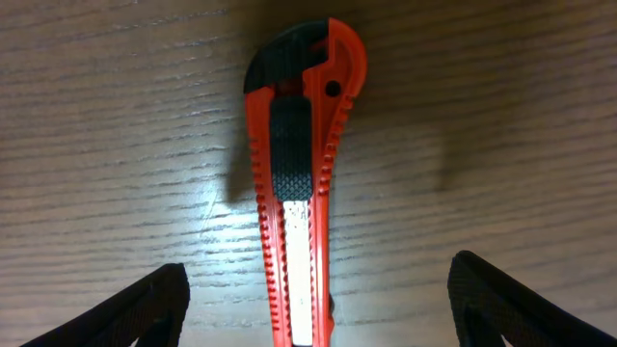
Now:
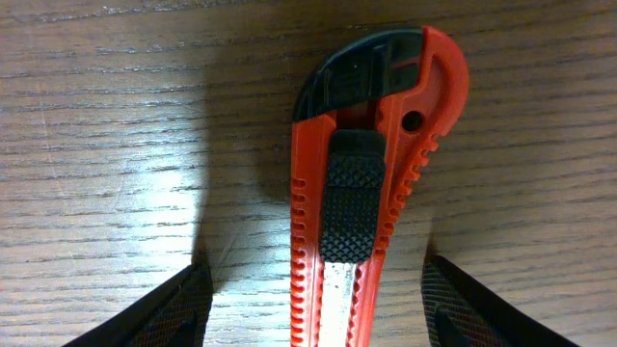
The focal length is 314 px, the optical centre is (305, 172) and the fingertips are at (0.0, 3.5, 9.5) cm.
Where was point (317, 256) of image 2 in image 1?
[274, 198]
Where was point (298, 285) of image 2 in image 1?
[264, 225]
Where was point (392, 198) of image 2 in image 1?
[324, 147]
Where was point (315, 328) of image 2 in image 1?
[282, 261]
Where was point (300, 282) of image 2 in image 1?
[265, 222]
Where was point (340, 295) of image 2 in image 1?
[300, 235]
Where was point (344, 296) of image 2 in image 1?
[303, 235]
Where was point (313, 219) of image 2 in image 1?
[266, 167]
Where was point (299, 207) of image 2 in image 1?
[256, 160]
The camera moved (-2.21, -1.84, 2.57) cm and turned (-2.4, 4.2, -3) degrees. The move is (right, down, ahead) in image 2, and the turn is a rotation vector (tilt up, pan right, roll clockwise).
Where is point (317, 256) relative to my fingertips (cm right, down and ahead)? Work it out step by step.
Match in image 1: (274, 198)
Lens distortion: small
With the camera's turn undone = (274, 198) rotated by (2.4, -4.2, 3) degrees = (250, 183)
Disparity in y = 183 − 256 = -73 px
Pixels from centre = 183 − 172 = 11 px
Depth = (focal length × move down − pixels from centre × move ahead) / disparity = (314 × (-1.84) − 11 × 2.57) / (-73) = (-577.76 − 28.27) / (-73) = -606.03 / (-73) = 8.3 cm
Right of the camera = (x − centre x) × depth / focal length = (317 − 305) × 8.3 / 314 = 0.3 cm
Down from the camera = (y − centre y) × depth / focal length = (256 − 172) × 8.3 / 314 = 2.2 cm
From the fingertips = (right, down, depth) − fingertips = (0.3, 2.2, 8.3) − (0.0, 3.5, 9.5) = (0.3, -1.3, -1.2) cm
If I closed now, would that point be between the fingertips? maybe
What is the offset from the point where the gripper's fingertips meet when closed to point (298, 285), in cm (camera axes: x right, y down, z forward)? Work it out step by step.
Match in image 1: (264, 225)
Lens distortion: small
With the camera's turn undone = (264, 225) rotated by (2.4, -4.2, 3) degrees = (238, 209)
Disparity in y = 209 − 285 = -76 px
Pixels from centre = 209 − 172 = 37 px
Depth = (focal length × move down − pixels from centre × move ahead) / disparity = (314 × (-1.84) − 37 × 2.57) / (-76) = (-577.76 − 95.09) / (-76) = -672.85 / (-76) = 8.9 cm
Right of the camera = (x − centre x) × depth / focal length = (298 − 305) × 8.9 / 314 = -0.2 cm
Down from the camera = (y − centre y) × depth / focal length = (285 − 172) × 8.9 / 314 = 3.2 cm
From the fingertips = (right, down, depth) − fingertips = (-0.2, 3.2, 8.9) − (0.0, 3.5, 9.5) = (-0.2, -0.3, -0.6) cm
If I closed now, would that point be between the fingertips? yes
